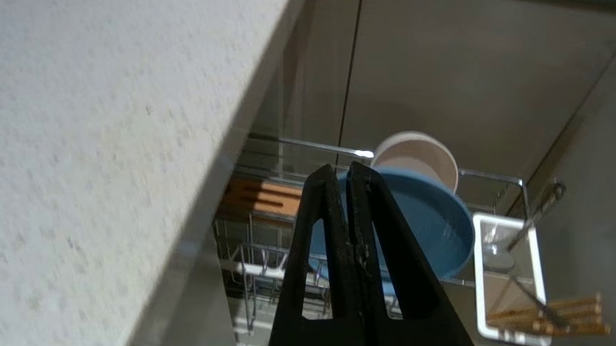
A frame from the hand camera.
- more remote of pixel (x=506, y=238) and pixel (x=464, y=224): pixel (x=506, y=238)
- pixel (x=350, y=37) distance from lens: 0.634 m
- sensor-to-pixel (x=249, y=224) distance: 0.557 m
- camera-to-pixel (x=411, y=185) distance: 0.483 m
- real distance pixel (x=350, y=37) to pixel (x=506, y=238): 0.330 m
